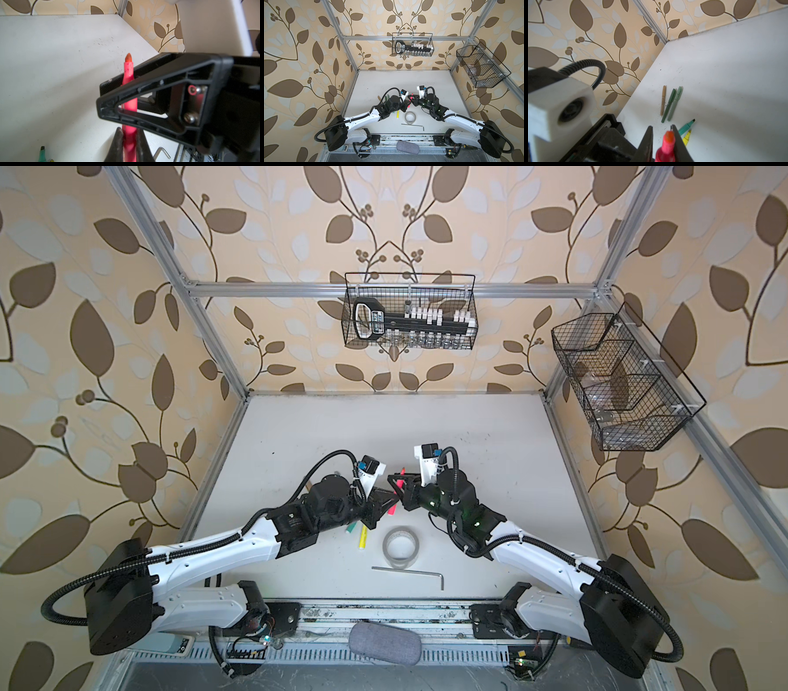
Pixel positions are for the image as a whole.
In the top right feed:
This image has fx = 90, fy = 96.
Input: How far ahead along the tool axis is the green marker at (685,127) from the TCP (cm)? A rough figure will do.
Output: The green marker at (685,127) is 12 cm ahead.
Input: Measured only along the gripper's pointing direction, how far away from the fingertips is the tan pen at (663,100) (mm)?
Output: Looks like 260 mm.
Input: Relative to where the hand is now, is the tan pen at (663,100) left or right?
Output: My answer: right.
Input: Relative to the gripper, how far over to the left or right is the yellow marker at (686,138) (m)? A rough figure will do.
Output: Close to 0.07 m right.
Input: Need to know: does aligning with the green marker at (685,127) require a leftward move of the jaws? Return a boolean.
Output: false
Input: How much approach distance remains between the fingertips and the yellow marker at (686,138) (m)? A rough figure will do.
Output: Still 0.10 m.
